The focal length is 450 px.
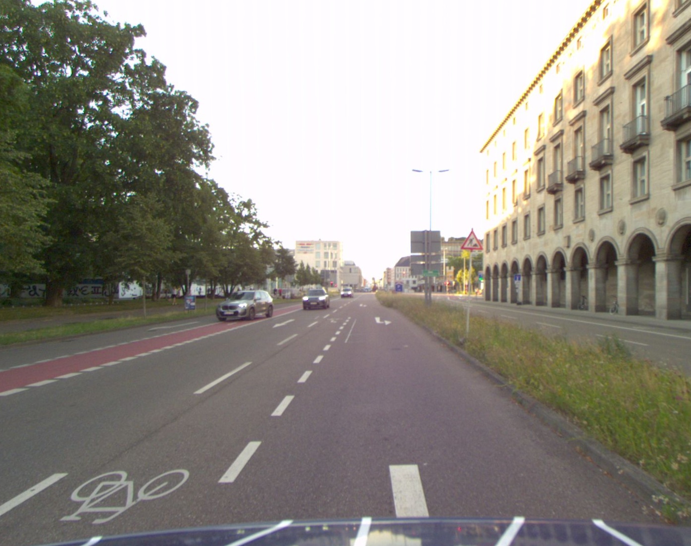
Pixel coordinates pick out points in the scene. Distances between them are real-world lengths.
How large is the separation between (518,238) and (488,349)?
126 ft

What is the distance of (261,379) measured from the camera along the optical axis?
8.53 meters

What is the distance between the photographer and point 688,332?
690 inches

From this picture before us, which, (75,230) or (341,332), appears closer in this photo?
(341,332)

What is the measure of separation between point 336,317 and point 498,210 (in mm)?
34264

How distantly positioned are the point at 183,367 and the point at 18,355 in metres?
6.37

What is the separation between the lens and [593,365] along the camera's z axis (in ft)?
24.4

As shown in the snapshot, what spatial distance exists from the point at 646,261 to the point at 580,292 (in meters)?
4.82

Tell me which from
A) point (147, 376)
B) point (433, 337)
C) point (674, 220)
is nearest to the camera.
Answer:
point (147, 376)

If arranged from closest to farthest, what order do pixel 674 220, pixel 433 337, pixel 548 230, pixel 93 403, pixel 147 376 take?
pixel 93 403
pixel 147 376
pixel 433 337
pixel 674 220
pixel 548 230

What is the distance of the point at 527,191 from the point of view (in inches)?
1685

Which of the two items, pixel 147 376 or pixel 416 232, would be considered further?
pixel 416 232

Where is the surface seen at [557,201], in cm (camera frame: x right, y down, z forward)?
(1705, -563, 3550)

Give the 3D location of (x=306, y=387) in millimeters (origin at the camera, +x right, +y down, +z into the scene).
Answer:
(-650, 1971, 7672)

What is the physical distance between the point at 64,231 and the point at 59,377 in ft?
61.1

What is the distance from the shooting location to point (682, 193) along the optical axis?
2072 centimetres

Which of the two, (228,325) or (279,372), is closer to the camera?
(279,372)

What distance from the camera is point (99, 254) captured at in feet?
86.7

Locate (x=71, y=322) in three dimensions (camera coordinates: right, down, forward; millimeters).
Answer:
(-13917, 2573, 23600)

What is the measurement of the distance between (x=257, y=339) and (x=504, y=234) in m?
41.1

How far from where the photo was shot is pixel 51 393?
7925 mm

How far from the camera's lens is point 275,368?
988 cm

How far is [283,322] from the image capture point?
23099 millimetres
